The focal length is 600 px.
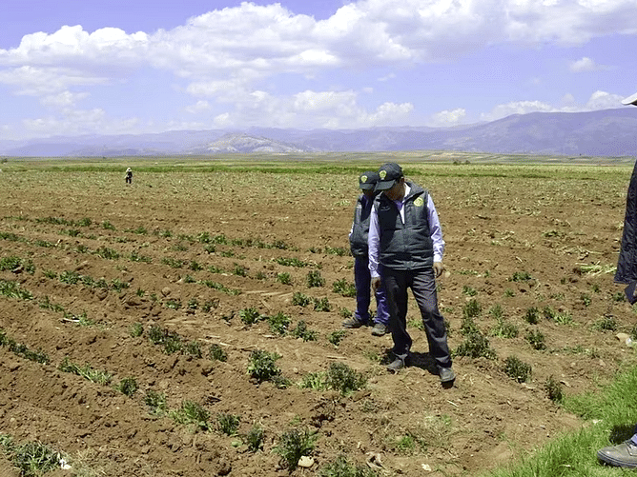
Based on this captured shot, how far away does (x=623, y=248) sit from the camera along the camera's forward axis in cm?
462

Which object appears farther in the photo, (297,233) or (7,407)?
(297,233)

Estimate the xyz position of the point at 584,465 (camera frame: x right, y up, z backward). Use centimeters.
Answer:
(211, -181, -483)

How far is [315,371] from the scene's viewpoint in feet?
22.1

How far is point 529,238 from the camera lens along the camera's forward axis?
16089 mm

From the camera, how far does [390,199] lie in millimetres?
6250

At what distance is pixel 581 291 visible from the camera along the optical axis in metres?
10.7

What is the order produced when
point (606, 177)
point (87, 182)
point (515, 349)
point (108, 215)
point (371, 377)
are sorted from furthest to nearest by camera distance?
point (606, 177), point (87, 182), point (108, 215), point (515, 349), point (371, 377)

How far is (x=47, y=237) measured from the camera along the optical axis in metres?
15.4

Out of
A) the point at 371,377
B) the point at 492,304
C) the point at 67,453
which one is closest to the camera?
the point at 67,453

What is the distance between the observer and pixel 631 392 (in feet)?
20.6

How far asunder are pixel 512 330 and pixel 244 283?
15.9 ft

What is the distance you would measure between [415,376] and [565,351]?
7.94 ft

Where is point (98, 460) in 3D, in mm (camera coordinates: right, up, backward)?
(-1876, -1896, -5025)

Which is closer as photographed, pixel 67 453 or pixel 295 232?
pixel 67 453

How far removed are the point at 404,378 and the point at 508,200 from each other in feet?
71.2

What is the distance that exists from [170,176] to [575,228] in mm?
37014

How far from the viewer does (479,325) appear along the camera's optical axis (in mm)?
8731

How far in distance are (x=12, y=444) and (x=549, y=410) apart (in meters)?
5.10

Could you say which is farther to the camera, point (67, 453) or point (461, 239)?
point (461, 239)

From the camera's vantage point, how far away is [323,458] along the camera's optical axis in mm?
5095

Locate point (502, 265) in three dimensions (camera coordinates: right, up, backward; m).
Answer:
(3.83, -0.56, -12.62)

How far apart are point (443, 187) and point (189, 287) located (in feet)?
91.1
